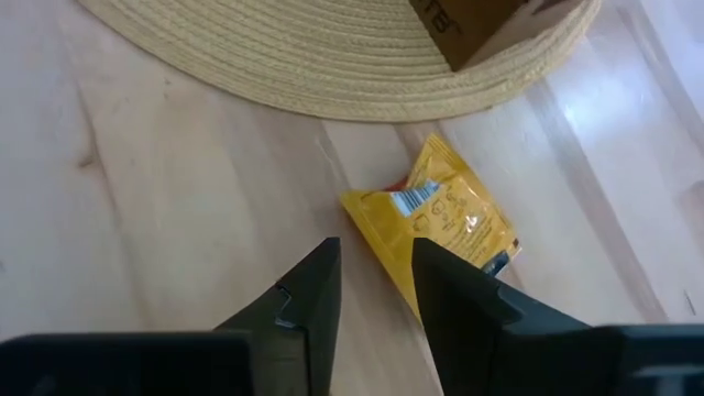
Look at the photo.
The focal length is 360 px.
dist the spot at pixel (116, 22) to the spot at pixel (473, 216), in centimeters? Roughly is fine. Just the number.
17
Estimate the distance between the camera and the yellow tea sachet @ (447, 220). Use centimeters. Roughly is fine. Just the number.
15
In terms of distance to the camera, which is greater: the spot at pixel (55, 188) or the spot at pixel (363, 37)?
spot at pixel (363, 37)
